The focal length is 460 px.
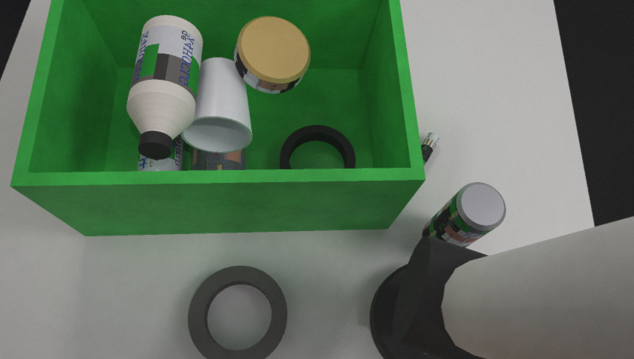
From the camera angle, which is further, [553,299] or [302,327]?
[302,327]

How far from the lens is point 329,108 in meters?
0.656

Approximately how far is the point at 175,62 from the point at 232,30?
0.537 feet

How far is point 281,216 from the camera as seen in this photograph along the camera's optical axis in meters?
0.527

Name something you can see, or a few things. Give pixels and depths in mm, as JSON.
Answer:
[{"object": "cup", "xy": [222, 103], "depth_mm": 488}, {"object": "bottle", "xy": [165, 83], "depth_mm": 437}, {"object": "can", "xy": [468, 215], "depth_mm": 468}]

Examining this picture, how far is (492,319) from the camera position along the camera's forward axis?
279mm

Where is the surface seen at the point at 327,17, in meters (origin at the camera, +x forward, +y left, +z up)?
(0.581, -0.013, 0.205)

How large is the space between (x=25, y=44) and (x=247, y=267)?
469mm

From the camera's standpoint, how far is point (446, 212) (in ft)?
1.657

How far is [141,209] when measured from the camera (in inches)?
19.02

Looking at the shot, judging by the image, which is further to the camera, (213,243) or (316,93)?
(316,93)

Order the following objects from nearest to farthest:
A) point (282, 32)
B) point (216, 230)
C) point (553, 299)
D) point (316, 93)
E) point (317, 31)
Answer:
point (553, 299), point (282, 32), point (216, 230), point (317, 31), point (316, 93)

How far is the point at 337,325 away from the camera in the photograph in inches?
21.54

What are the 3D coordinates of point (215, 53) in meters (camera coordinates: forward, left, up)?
(0.636, 0.141, 0.175)

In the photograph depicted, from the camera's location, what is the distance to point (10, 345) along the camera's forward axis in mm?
514

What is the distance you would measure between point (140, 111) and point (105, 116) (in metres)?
0.206

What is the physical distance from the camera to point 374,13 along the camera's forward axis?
1.894 ft

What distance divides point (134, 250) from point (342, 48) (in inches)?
15.06
